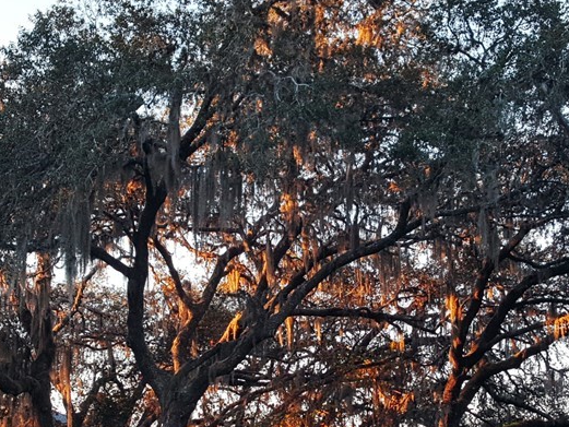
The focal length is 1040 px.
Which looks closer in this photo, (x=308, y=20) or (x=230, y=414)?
(x=308, y=20)

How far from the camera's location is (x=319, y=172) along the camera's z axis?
1775 centimetres

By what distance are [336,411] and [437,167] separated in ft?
22.3

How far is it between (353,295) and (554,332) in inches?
157

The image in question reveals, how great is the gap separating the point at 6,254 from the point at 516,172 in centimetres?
832

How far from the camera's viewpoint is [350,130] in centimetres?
1651

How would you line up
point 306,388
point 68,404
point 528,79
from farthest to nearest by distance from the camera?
point 68,404
point 306,388
point 528,79

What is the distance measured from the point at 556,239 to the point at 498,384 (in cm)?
635

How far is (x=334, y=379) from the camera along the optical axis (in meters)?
20.6

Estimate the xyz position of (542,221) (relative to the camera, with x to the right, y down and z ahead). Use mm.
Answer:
(4139, 128, 17148)

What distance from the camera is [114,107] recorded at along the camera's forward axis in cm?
1611

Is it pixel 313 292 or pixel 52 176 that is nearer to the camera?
pixel 52 176

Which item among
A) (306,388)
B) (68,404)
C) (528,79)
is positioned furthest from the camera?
(68,404)

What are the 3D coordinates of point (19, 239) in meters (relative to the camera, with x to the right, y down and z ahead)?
(-4.24, 0.42, 16.28)

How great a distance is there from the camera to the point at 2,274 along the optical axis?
59.9 feet

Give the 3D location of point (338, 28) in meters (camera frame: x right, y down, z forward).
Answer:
(0.93, -3.24, 18.40)

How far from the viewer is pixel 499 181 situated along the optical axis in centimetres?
1659

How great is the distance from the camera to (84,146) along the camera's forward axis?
1583 centimetres

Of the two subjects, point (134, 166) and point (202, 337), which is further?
point (202, 337)

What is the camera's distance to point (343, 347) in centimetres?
2184

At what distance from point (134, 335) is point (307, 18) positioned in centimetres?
660

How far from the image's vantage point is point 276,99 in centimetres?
1612

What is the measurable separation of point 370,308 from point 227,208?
18.7 feet
